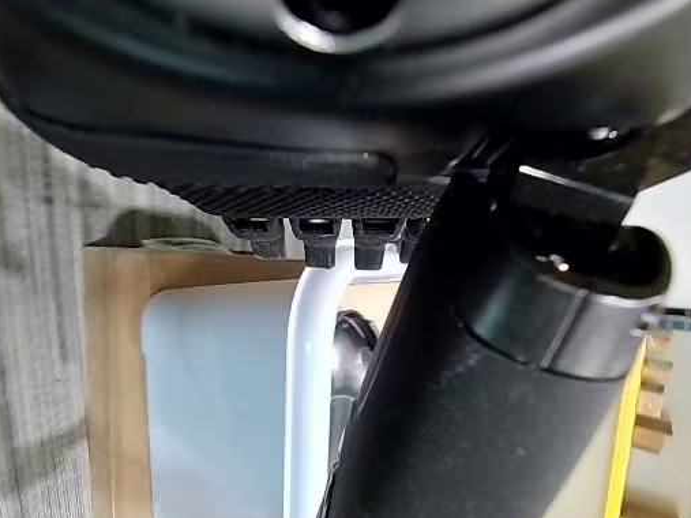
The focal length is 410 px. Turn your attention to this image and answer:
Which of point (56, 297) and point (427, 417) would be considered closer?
point (427, 417)

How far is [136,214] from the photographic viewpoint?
60.5 cm

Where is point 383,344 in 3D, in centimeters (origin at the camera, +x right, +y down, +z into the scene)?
(0.7, 1.6, 7.8)

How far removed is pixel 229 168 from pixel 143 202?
61.2 cm

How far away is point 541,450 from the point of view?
6.5 cm

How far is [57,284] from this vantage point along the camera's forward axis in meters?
0.53

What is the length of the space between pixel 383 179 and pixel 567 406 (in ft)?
0.15

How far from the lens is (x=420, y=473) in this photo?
72mm

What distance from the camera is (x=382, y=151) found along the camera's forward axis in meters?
0.06

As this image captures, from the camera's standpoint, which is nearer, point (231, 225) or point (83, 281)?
point (231, 225)

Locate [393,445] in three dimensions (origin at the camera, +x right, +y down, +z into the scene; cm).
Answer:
(0.9, 3.4, 7.4)

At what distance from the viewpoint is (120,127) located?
61 mm

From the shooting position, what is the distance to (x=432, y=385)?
0.222 feet

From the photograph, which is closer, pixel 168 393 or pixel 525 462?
pixel 525 462

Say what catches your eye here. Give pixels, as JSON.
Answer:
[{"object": "box wall", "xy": [213, 449]}]

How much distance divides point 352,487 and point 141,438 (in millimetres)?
577

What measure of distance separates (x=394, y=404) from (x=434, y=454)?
1.1cm

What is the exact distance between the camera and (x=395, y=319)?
0.246ft
